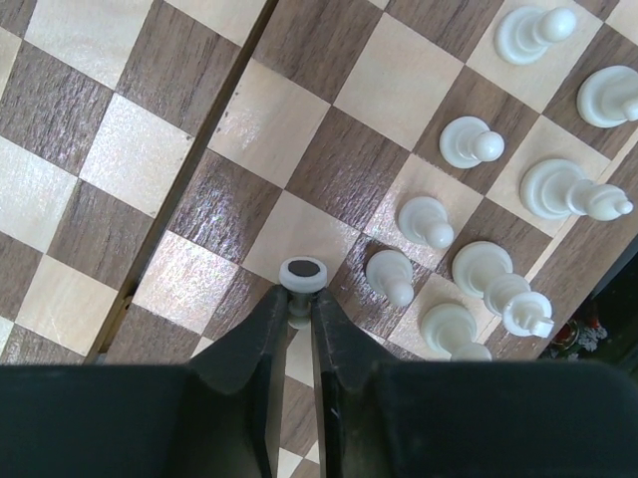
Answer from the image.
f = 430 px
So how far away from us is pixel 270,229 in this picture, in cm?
It's 14.5 cm away.

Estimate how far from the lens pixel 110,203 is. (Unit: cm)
Estimated at 14.0 cm.

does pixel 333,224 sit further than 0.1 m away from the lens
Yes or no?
yes

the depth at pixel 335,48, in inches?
Looks like 5.1 in.

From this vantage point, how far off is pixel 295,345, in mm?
I'd estimate 157 mm.

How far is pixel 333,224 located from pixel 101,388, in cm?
Just about 11.6 cm.

